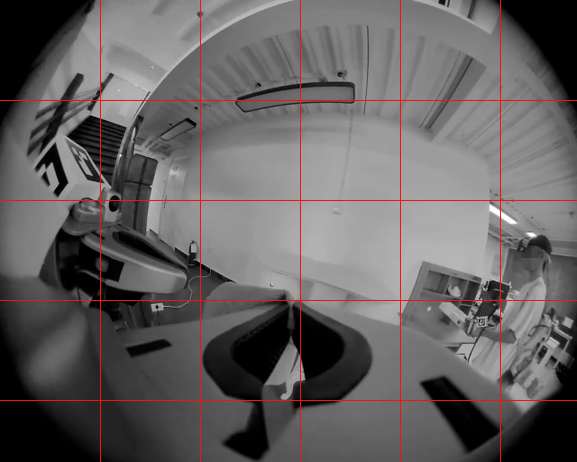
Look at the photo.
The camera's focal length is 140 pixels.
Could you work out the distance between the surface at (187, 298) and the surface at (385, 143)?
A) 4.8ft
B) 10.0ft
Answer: B
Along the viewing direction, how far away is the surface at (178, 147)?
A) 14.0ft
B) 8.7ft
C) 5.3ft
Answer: B
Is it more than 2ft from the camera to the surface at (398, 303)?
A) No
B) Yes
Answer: B
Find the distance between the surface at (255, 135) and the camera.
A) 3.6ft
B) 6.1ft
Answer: B
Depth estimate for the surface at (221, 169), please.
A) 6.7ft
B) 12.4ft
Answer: A
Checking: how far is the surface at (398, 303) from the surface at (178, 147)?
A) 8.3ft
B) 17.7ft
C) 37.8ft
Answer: B
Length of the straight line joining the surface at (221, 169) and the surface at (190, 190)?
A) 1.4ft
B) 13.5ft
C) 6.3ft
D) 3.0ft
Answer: D
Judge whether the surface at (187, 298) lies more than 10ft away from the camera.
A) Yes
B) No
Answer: B
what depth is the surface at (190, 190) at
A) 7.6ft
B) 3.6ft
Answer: A
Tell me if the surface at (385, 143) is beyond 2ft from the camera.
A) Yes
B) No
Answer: A
